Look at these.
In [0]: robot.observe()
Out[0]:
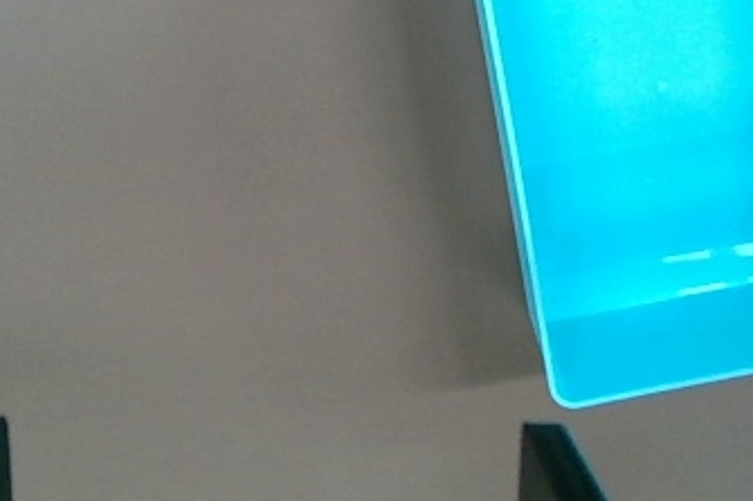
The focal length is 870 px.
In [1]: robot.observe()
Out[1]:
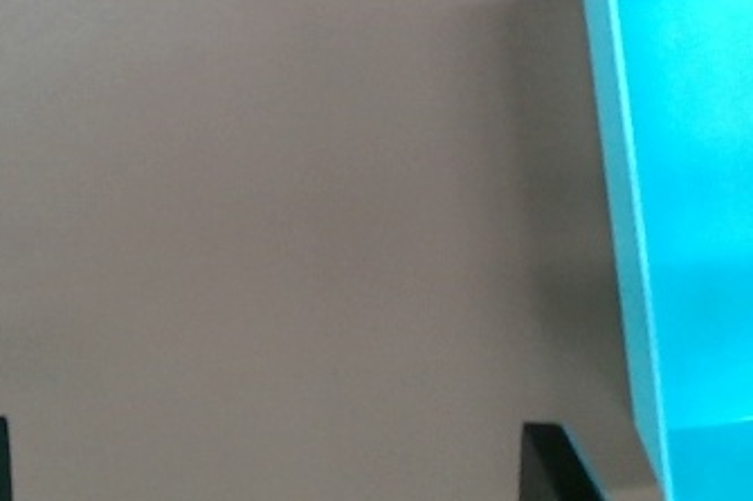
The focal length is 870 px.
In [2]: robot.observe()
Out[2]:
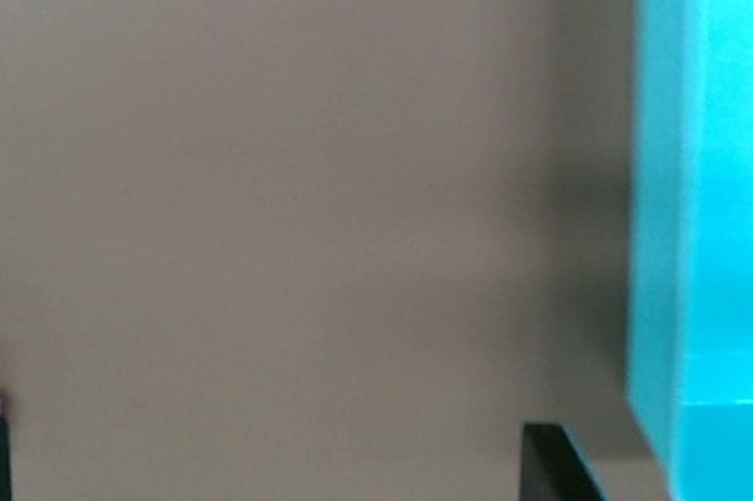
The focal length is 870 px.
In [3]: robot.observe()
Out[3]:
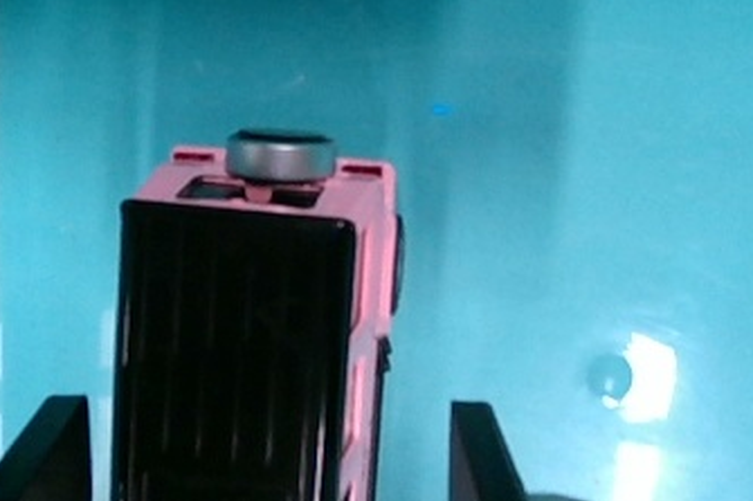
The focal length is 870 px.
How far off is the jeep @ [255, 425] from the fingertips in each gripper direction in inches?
left by 0.1 in, then up by 0.4 in, then back by 0.6 in
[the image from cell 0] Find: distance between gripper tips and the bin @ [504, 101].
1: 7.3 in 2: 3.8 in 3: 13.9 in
3
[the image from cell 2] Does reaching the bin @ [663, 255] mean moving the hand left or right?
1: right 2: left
1
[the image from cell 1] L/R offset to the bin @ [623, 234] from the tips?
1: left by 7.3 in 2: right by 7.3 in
2
